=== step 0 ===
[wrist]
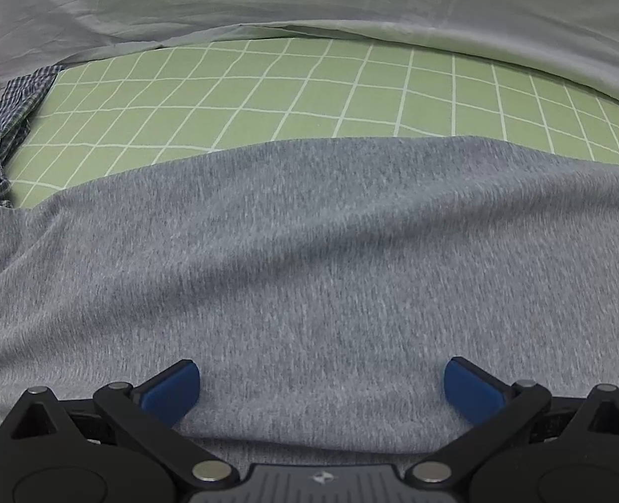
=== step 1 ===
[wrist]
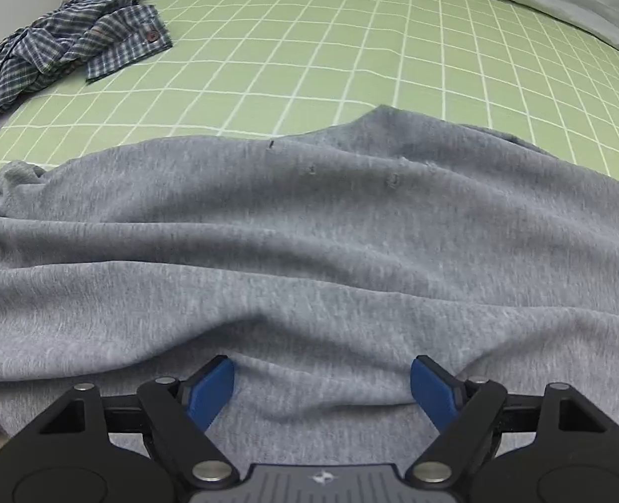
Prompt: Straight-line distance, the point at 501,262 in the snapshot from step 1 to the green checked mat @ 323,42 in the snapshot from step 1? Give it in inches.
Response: Looks like 10.1 inches.

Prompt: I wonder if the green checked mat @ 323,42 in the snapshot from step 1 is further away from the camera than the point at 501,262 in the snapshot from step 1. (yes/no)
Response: yes

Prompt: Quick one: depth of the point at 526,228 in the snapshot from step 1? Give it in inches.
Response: Its depth is about 7.1 inches.

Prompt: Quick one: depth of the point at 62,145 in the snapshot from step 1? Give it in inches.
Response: Approximately 10.1 inches.

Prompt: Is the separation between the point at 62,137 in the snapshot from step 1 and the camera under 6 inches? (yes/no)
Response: no

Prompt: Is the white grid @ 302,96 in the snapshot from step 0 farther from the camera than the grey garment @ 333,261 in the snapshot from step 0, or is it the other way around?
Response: The farther one is the white grid.

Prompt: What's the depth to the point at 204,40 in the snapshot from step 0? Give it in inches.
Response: The depth is 13.0 inches.

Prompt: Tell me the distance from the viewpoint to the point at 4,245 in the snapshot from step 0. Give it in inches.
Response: The camera is 7.7 inches from the point at 4,245 in the snapshot from step 0.

